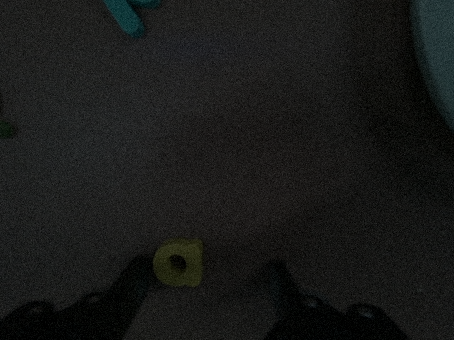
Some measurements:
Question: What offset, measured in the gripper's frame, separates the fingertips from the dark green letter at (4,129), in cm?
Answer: Left by 10.0 centimetres, up by 8.3 centimetres, back by 1.9 centimetres

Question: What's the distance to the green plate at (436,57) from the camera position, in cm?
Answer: 10.5 centimetres

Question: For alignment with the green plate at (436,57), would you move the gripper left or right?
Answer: Right

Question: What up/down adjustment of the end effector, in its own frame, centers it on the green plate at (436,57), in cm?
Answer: Up by 11.0 centimetres

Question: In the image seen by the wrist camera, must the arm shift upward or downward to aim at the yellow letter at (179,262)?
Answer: Up

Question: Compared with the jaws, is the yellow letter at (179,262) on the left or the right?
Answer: Left

